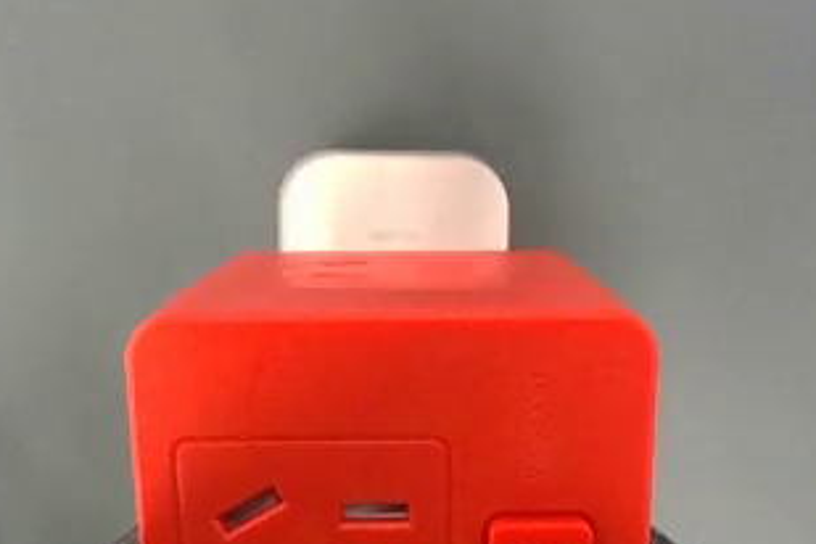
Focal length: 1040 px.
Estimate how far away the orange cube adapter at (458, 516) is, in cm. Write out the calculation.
Real span ~ 5.6 cm
Opposite edges: (142, 520), (649, 515)
Span in the image = sqrt((649 - 142)**2 + (520 - 515)**2) = 507 px
Depth = focal length * real span / span in the image = 1040 * 5.6 / 507 = 11.5 cm
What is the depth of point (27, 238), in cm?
26.3
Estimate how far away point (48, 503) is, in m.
0.275
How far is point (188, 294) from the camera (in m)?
0.127
